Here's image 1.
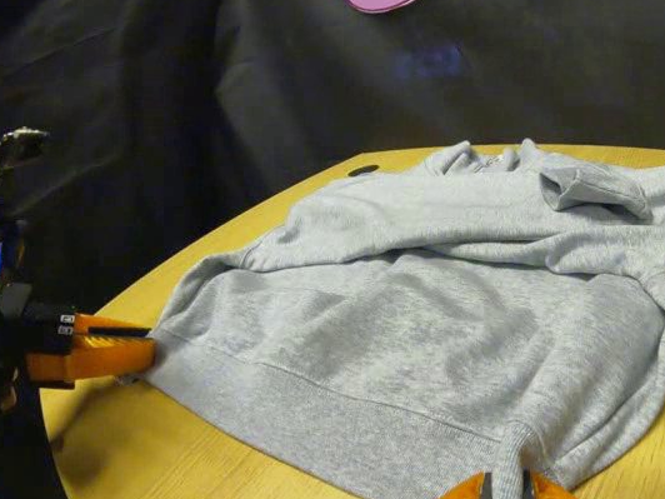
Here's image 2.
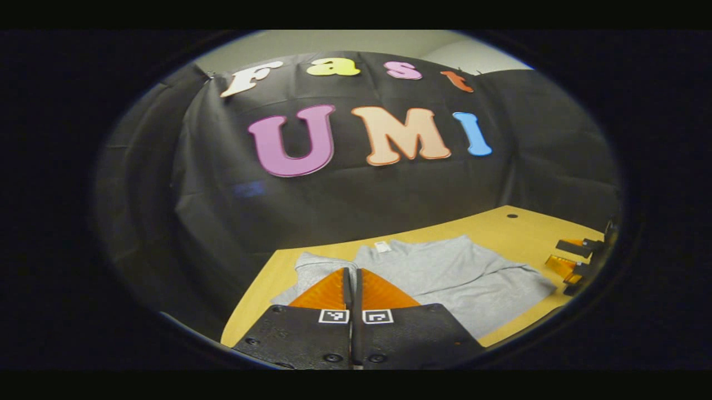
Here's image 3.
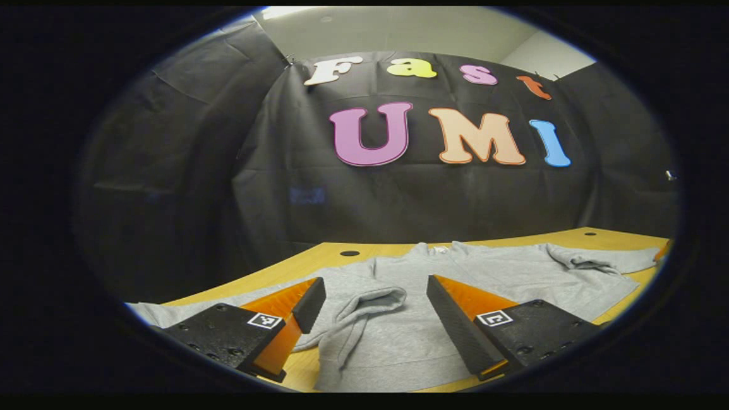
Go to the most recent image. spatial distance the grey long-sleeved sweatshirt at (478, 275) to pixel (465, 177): 42.2 cm
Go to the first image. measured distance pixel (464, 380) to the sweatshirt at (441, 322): 5.2 cm
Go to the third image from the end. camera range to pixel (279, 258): 41.5 cm
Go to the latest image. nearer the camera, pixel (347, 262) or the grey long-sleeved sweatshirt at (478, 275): the grey long-sleeved sweatshirt at (478, 275)
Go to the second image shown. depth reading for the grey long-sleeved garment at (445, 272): 35.5 cm
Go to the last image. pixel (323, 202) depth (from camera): 68.3 cm
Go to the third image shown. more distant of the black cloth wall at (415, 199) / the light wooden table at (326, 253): the black cloth wall
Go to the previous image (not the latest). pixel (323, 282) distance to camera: 10.6 cm
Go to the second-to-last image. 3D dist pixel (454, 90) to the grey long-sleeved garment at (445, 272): 79.8 cm
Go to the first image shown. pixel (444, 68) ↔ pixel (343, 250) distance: 46.7 cm
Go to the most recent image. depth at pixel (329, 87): 68.1 cm
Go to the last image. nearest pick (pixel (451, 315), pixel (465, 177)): pixel (451, 315)
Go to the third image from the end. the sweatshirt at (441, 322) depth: 22.8 cm
